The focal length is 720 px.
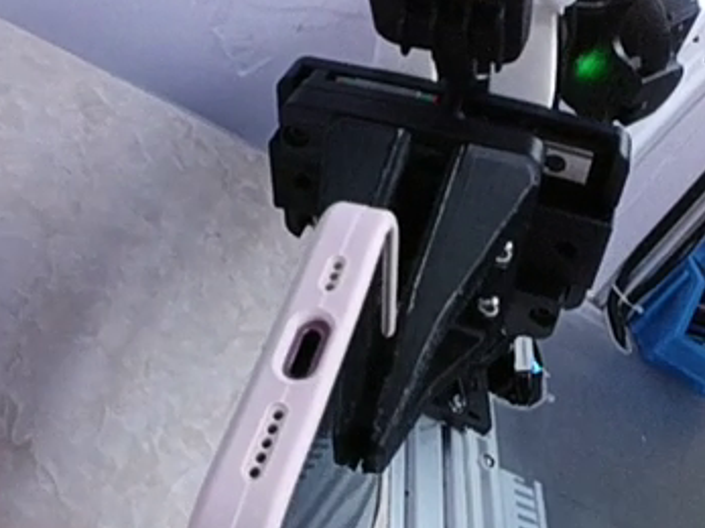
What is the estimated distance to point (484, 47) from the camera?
15.3 cm

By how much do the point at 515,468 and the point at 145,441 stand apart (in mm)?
273

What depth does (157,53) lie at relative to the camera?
0.677 metres

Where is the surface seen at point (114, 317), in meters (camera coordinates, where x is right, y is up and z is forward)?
(-0.138, -0.031, 0.403)

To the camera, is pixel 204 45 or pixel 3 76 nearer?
pixel 3 76

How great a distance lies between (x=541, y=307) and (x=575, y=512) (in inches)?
13.74

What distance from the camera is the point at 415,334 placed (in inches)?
5.98

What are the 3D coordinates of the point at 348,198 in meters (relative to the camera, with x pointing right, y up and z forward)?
(-0.001, 0.016, 0.173)

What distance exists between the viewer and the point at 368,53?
2.212 feet

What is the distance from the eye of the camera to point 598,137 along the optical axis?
18.5cm

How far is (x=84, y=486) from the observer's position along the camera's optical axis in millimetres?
313

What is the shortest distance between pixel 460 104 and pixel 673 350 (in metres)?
0.653

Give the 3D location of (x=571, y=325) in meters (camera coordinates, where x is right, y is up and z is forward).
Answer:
(0.227, -0.063, 0.720)

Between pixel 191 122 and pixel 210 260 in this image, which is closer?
pixel 210 260

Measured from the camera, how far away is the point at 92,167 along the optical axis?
1.617 ft

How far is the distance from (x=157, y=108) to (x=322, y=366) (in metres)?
0.550

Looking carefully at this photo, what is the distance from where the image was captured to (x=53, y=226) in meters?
0.428

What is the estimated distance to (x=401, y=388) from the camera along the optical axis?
149 millimetres

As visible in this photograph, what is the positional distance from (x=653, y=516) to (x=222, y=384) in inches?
15.17

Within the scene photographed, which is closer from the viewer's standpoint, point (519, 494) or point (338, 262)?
point (338, 262)

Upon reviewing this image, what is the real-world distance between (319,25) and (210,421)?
41.8 cm

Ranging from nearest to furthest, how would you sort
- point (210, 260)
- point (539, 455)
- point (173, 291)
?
1. point (173, 291)
2. point (210, 260)
3. point (539, 455)

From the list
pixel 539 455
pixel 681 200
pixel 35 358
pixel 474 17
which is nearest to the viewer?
pixel 474 17
